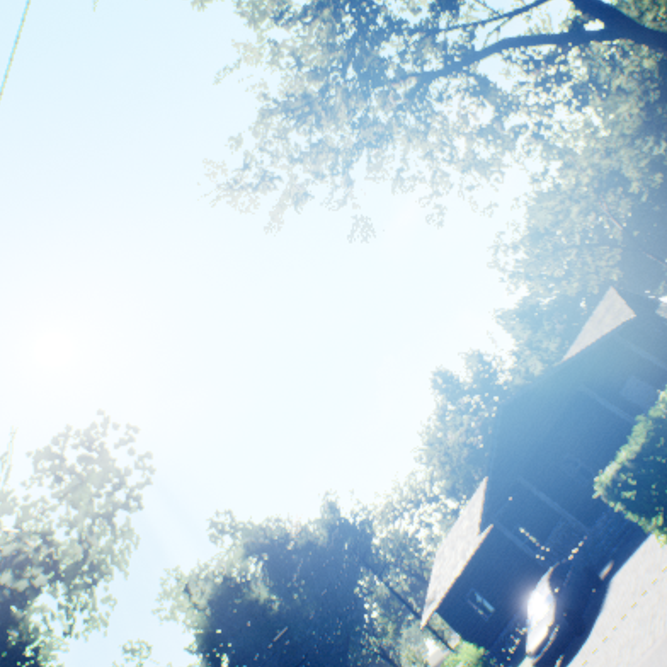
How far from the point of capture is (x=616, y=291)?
30.4 metres

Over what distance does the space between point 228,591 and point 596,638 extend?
6855 cm

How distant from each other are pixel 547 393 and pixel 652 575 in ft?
32.0

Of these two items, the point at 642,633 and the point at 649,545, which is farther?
the point at 649,545

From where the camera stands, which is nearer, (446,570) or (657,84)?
(446,570)

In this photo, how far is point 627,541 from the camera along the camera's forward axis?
20.6 metres

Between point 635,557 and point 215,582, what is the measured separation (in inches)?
2698

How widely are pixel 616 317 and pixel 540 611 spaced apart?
47.4ft

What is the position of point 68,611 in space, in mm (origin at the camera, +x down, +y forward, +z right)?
(8199, 17245, -7833)

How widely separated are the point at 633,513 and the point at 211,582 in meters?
72.5

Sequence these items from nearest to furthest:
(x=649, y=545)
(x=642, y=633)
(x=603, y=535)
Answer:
(x=642, y=633)
(x=649, y=545)
(x=603, y=535)

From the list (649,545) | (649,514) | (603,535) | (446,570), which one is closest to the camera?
(649,514)

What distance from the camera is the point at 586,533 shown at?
2275cm

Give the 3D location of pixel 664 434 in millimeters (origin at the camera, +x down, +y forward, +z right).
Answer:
(2374, 12974, 7988)

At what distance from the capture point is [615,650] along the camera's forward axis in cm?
1257

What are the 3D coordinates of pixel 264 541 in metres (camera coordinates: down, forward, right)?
(29.20, 80.31, -9.51)

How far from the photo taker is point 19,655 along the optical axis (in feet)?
61.2

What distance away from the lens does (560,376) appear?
2266 cm

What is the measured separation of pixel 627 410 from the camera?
1017 inches

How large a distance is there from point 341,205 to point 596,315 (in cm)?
1909

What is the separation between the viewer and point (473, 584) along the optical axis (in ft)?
103

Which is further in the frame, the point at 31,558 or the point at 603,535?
the point at 603,535

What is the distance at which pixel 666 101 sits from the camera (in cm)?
4264
